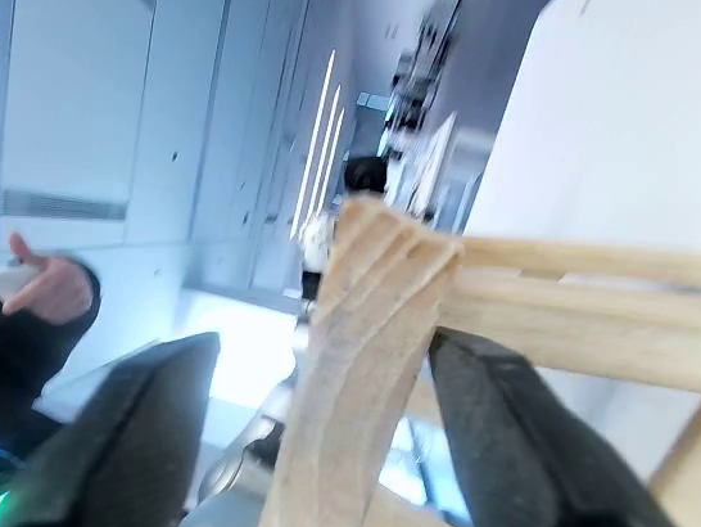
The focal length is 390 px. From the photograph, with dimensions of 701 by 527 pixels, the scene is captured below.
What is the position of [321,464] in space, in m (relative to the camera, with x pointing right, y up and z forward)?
(-0.008, -0.052, 0.098)

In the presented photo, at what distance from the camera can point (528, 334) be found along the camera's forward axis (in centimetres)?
11.6

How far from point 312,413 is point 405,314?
3.6cm

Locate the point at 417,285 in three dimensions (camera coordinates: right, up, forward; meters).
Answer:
(0.017, -0.006, 0.098)

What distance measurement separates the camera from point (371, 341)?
0.334ft

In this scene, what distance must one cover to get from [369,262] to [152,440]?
6.2 centimetres

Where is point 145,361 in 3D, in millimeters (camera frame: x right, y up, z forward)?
(-39, -19, 72)

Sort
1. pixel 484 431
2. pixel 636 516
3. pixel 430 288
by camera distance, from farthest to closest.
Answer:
pixel 430 288 → pixel 484 431 → pixel 636 516

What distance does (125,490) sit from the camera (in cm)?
5.7

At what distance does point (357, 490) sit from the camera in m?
0.098

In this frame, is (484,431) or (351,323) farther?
(351,323)

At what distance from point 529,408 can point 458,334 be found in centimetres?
3.1

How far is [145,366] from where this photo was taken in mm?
70

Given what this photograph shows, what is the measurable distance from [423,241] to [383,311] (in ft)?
0.068

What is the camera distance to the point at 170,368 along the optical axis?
72 mm

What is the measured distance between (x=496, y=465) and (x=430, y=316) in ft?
0.125

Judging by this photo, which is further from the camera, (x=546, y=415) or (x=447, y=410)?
(x=447, y=410)

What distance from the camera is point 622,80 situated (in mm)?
334

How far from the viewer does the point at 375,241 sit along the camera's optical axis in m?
0.102

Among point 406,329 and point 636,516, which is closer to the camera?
point 636,516

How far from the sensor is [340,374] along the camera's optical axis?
10.2 cm

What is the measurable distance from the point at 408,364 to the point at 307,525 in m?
0.053

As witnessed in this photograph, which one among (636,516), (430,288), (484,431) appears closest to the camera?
(636,516)
